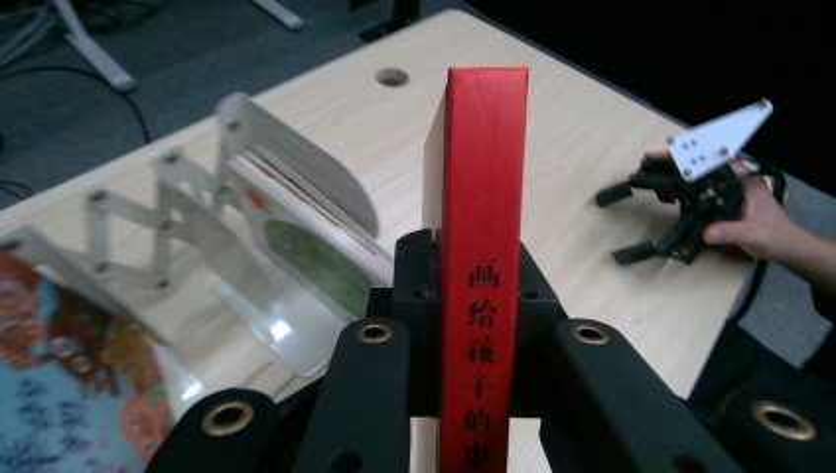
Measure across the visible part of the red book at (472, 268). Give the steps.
Actual size ≈ 1.3 cm
Edges: (440, 267), (517, 271)
Size in pixels = √((517 - 440)² + (271 - 267)²) = 77 px
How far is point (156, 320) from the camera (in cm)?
37.6
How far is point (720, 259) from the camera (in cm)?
48.4
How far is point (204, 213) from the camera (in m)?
0.286
